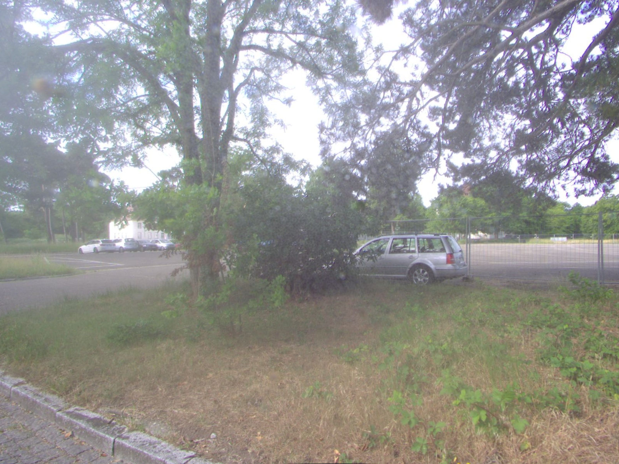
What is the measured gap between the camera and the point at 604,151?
32.5 ft

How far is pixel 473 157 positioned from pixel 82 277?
1486cm

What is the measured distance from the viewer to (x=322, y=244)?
744 centimetres

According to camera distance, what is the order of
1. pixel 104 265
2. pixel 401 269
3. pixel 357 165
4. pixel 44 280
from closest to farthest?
pixel 357 165
pixel 401 269
pixel 44 280
pixel 104 265

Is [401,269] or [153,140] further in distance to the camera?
[401,269]

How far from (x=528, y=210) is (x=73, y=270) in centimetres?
1836

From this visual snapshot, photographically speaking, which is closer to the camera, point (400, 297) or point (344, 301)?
point (344, 301)

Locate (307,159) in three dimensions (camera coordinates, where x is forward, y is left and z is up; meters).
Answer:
(10.98, 0.03, 2.00)

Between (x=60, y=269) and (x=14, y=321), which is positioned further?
(x=60, y=269)

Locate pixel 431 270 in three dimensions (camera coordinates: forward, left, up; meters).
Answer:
(10.14, -3.33, -0.99)

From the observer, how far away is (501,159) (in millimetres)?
10713

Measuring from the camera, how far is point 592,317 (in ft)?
16.6

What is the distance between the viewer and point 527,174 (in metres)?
10.1

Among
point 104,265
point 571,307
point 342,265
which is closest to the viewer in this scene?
point 571,307

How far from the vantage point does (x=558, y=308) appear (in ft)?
19.9

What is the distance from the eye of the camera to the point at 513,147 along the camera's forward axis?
11175 millimetres

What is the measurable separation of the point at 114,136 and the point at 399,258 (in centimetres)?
795

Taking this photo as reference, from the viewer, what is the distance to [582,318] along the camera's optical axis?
5.23 m

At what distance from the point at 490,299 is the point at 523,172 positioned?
6.33 metres

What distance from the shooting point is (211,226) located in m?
4.54

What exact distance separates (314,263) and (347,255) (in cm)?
101

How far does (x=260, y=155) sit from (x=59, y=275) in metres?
11.1

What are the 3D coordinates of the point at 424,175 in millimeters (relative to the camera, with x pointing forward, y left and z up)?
(7914, -2442, 1138)
